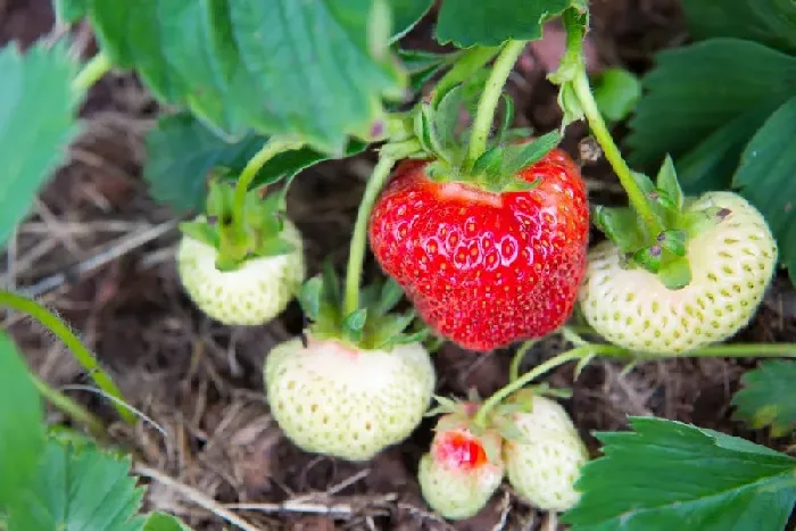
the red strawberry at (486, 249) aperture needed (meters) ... 0.035
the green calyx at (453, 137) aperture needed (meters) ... 0.025
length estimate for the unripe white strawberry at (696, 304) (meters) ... 0.034
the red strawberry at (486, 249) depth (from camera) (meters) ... 0.230
